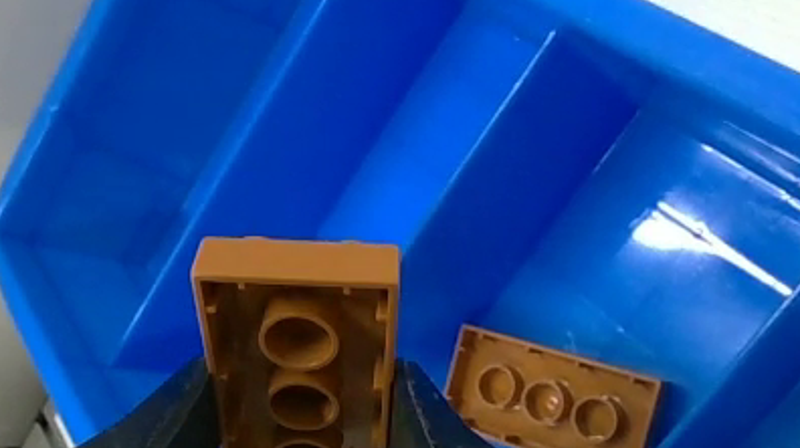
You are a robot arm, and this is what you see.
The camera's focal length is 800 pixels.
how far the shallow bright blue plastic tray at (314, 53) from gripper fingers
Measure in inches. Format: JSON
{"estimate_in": 5.5}

